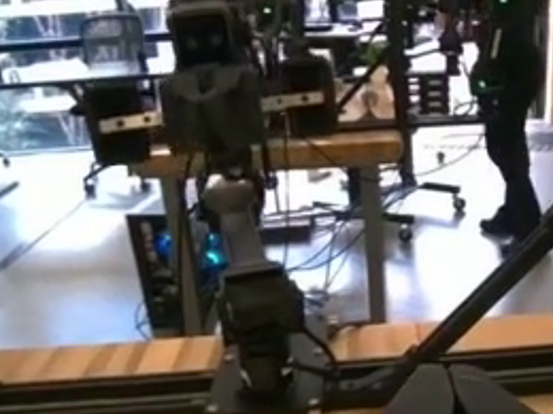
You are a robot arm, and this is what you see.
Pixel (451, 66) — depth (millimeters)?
2665 mm

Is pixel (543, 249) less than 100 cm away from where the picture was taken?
yes

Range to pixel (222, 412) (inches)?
30.4 in

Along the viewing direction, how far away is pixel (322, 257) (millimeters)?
3368 mm

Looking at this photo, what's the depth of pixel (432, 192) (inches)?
169.3 in

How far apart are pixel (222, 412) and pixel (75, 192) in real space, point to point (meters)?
4.720 m

